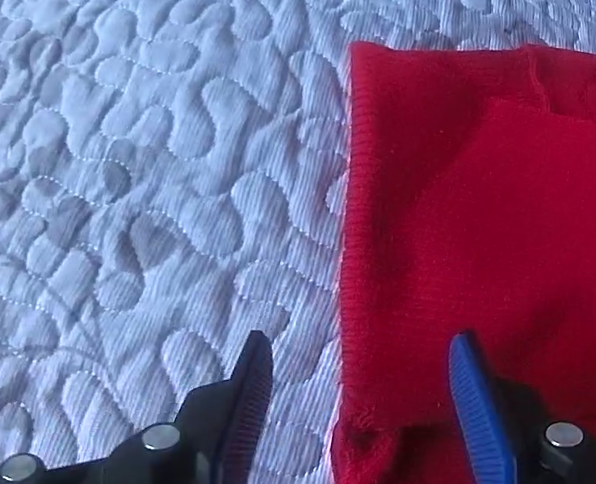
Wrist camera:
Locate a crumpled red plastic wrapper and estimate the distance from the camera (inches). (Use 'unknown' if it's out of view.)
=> unknown
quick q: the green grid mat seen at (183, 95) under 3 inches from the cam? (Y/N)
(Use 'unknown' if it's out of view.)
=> unknown
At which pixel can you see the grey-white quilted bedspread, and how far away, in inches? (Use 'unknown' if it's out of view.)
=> (54, 166), 7 inches
